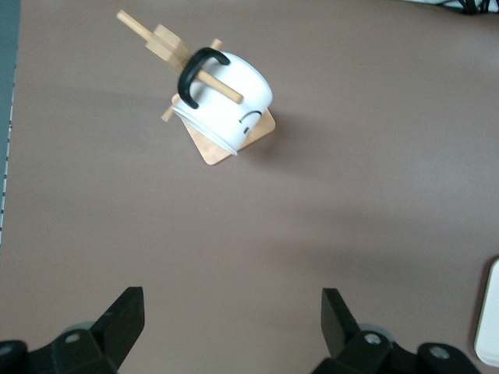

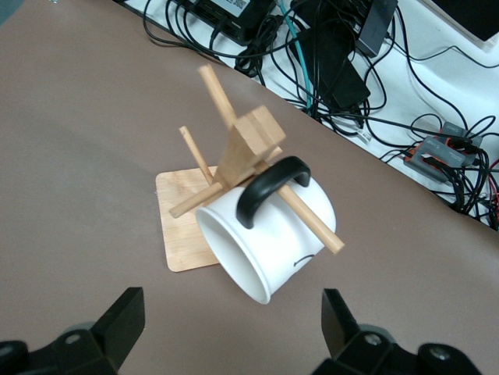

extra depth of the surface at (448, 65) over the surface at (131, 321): 0.581 m
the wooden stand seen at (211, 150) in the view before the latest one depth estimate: 0.614 m
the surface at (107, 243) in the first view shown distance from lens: 0.650 m
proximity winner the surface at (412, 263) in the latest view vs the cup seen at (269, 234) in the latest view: the cup seen at (269, 234) in the latest view
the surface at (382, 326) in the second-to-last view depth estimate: 0.613 m
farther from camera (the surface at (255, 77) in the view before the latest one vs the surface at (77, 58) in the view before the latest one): the surface at (77, 58) in the view before the latest one
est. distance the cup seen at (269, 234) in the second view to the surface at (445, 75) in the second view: 0.729 m
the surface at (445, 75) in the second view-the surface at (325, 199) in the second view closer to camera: the surface at (325, 199) in the second view
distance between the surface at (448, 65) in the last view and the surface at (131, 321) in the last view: 0.863 m
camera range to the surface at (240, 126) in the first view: 0.339 m
